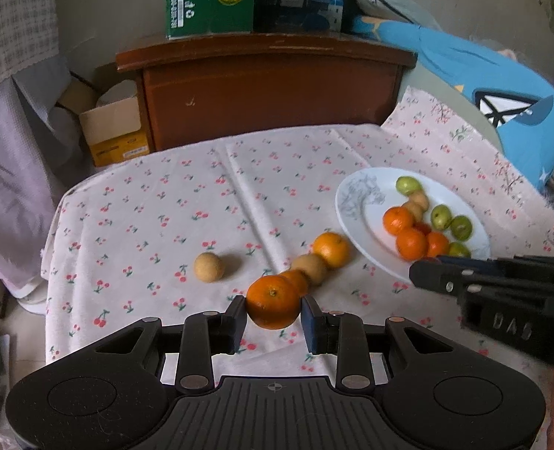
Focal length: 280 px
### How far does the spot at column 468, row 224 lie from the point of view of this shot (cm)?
Estimated at 26.6 centimeters.

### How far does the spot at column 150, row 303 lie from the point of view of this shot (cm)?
Estimated at 21.7 centimeters.

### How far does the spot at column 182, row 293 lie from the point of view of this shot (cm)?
Estimated at 22.8 centimeters.

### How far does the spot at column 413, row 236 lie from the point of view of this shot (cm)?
Estimated at 24.5 centimeters.

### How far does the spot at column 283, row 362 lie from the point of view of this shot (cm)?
Estimated at 18.9 centimeters.

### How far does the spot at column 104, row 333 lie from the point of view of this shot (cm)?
Estimated at 18.8 centimeters.

